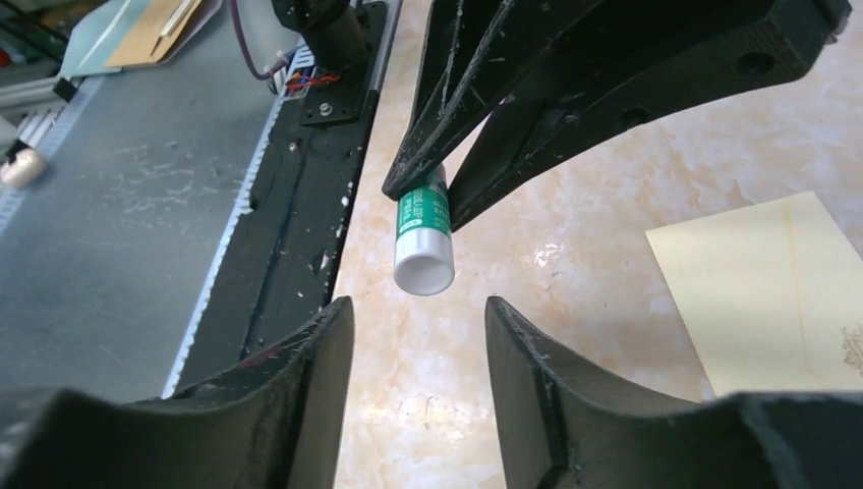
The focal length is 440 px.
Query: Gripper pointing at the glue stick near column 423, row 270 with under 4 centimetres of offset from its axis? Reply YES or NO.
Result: YES
